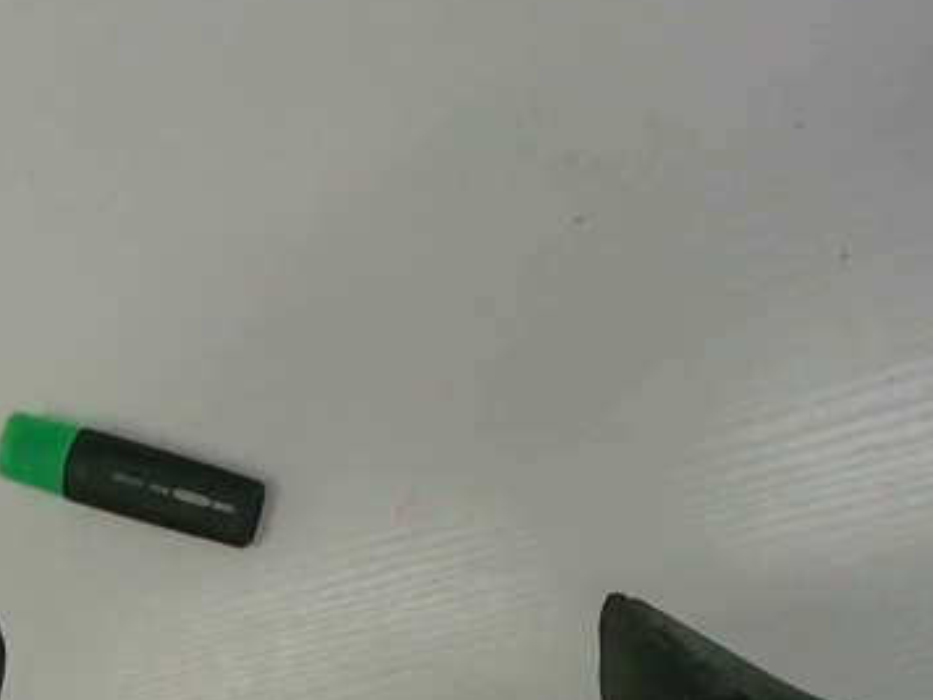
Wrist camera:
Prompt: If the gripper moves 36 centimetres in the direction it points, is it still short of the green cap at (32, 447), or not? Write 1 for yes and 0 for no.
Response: 0

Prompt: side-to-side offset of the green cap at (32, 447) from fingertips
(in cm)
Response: Left 10.2 centimetres

